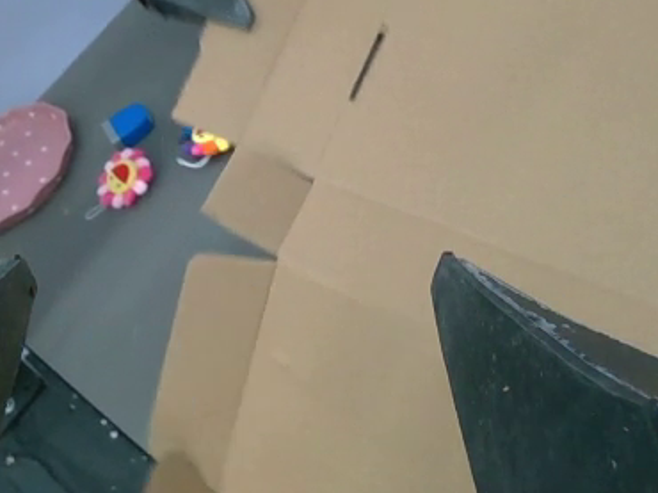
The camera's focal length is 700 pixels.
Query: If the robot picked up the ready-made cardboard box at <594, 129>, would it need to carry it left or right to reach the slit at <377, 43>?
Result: Left
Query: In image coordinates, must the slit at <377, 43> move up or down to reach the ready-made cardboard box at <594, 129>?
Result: Down
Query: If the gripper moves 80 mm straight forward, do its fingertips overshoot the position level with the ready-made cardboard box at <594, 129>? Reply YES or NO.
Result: NO
